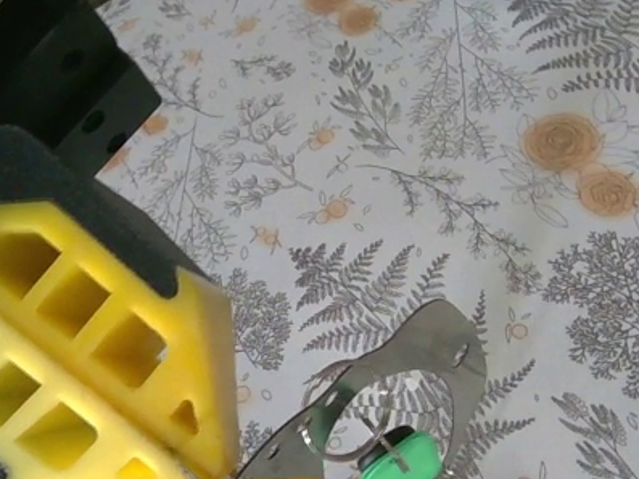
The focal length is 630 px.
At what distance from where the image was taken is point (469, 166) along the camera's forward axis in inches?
14.50

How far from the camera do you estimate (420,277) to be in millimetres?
339

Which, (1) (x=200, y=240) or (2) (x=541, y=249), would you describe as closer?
(2) (x=541, y=249)

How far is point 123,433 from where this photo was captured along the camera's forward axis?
102 mm

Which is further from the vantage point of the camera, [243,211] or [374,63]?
[374,63]

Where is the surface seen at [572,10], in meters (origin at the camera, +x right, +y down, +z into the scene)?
(0.157, -0.143, 0.410)

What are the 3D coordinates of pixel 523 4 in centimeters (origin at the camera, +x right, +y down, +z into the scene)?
(13.2, -15.3, 42.4)

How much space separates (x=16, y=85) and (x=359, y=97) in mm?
313

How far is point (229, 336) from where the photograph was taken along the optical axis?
12.1 centimetres

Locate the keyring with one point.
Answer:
[453,354]

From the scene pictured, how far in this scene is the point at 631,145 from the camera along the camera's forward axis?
349 mm

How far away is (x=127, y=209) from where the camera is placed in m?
0.112

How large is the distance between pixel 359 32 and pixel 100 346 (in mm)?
390

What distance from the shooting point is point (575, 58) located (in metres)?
0.390

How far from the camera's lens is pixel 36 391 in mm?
99

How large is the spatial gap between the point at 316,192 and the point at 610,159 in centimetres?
16.3
